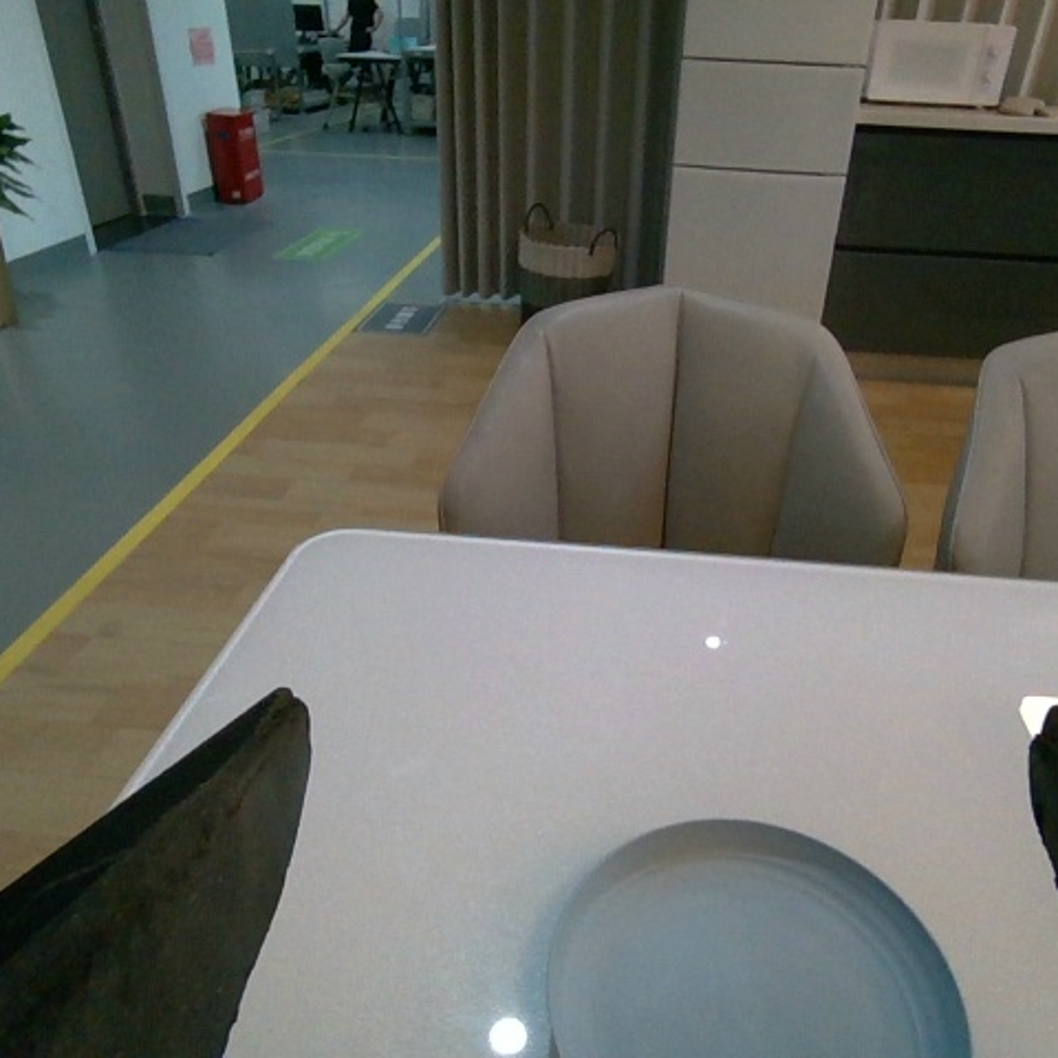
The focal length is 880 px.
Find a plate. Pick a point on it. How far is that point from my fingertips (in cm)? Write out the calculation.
Where the fingertips would meet: pixel (662, 726), depth ≈ 10.2 cm
Plate: pixel (721, 937), depth ≈ 46.0 cm
Ahead = object depth − fingertip depth = 46.0 − 10.2 = 35.8 cm
Right of the fingertips ≈ 6.3 cm
Down from the fingertips ≈ 18.7 cm
Total distance = √(ahead² + right² + down²) = √(35.8² + 6.3² + 18.7²) = 40.9 cm
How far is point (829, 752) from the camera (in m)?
0.60
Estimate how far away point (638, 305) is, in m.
0.87
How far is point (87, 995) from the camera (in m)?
0.06
